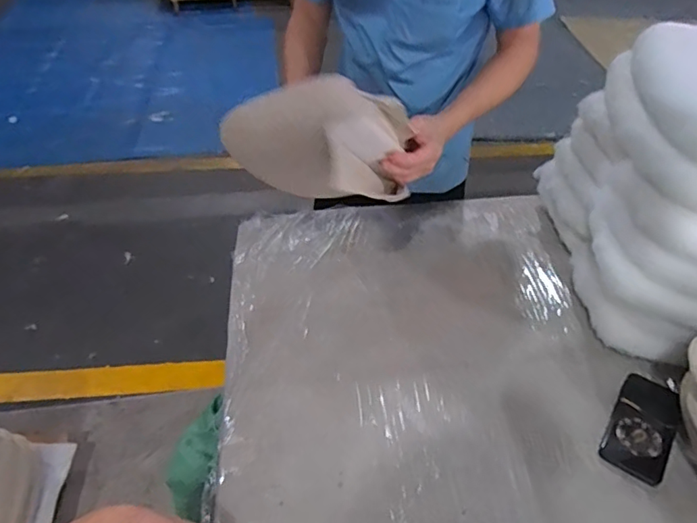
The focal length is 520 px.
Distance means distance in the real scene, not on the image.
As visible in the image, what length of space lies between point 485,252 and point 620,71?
38.5cm

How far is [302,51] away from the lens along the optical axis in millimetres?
1122

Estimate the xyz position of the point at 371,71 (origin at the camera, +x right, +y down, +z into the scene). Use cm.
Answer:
(4.4, -36.3, 99.1)

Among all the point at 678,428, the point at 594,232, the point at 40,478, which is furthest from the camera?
the point at 40,478

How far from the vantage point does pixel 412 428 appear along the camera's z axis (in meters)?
0.748

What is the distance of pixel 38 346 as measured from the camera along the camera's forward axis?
187.6 centimetres

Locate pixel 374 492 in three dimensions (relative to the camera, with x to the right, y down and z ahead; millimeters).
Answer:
(34, 306, 688)

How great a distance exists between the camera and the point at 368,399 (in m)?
0.776

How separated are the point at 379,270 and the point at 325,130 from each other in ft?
1.293

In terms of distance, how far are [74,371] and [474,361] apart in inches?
57.91

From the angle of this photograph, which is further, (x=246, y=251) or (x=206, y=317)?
(x=206, y=317)

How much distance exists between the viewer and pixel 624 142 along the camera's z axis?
2.606 ft

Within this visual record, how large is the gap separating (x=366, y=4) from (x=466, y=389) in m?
0.697

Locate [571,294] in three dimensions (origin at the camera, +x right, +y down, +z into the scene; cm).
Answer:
(39.9, 6.0, 92.8)

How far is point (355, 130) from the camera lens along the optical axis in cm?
67.8

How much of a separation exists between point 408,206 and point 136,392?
1137 millimetres

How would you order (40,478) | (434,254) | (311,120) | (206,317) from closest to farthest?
(311,120) → (434,254) → (40,478) → (206,317)

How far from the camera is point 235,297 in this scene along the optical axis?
0.925 metres

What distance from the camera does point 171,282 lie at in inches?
79.70

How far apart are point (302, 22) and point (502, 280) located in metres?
0.661

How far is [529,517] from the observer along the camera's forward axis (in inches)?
25.96

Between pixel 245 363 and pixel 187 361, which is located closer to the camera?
pixel 245 363

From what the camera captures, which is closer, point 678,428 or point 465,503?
point 465,503
